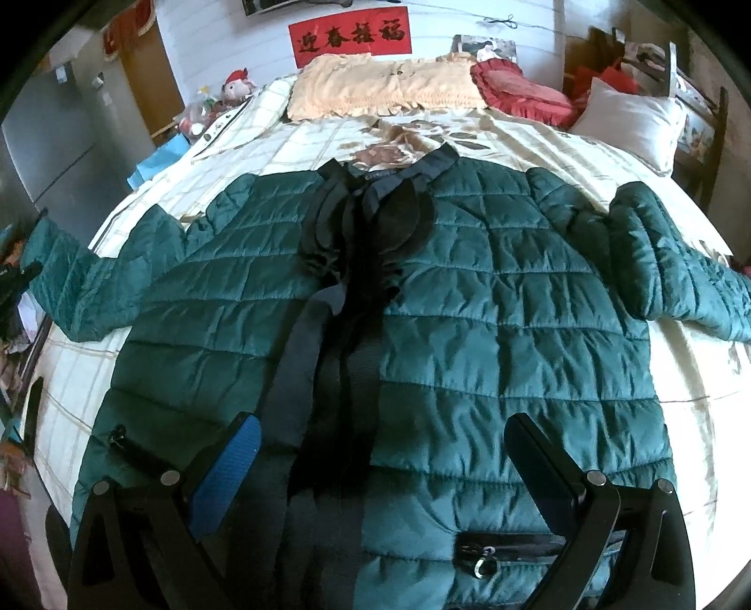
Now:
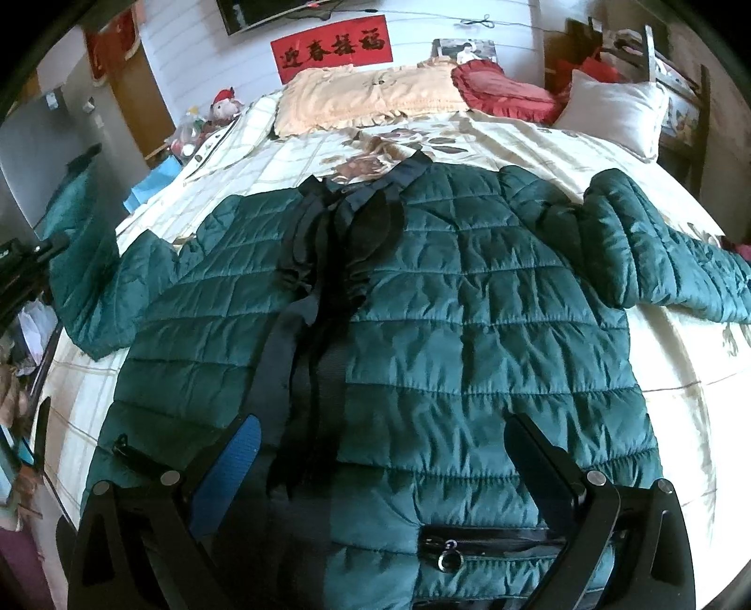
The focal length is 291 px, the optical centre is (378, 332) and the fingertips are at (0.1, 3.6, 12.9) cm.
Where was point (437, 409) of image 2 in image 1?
[476, 412]
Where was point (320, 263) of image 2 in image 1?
[349, 250]
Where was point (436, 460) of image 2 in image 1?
[476, 465]
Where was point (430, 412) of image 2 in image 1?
[469, 415]
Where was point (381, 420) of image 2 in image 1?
[419, 422]
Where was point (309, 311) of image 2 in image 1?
[336, 301]
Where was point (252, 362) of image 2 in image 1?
[273, 352]
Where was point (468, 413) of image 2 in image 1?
[505, 417]
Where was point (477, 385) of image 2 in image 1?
[514, 389]
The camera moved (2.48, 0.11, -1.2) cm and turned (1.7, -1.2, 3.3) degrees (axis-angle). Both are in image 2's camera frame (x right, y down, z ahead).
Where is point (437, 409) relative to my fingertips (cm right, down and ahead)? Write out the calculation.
Match in image 1: (476, 412)
Lens distortion: too large to triangulate
Depth ≈ 15.2 cm
Right of the camera ≈ 3.2 cm
Down from the camera ≈ 4.2 cm
Offset = (right, down, depth) - fingertips = (3.2, 4.2, 15.2) - (0.1, 3.6, 12.9) = (3.1, 0.6, 2.3) cm
Is that point where the fingertips would close? no
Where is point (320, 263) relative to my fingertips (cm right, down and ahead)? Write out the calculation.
Match in image 1: (349, 250)
Lens distortion: small
Without the rotation = (349, 250) rotated by (-1.7, 1.2, -3.3) degrees = (351, 261)
Shift in x = 351 - 320 = 31 px
Pixels from centre = 351 - 378 = -27 px
Depth = (focal length × move right - pixels from centre × move ahead) / shift = (291 × 2.48 - (-27) × (-1.2)) / 31 = (721.68 - 32.4) / 31 = 689.28 / 31 = 22.2 cm
Right of the camera ≈ -4.6 cm
Down from the camera ≈ -5.5 cm
Offset = (right, down, depth) - fingertips = (-4.6, -5.5, 22.2) - (0.1, 3.6, 12.9) = (-4.7, -9.1, 9.3) cm
Is that point where the fingertips would close? no
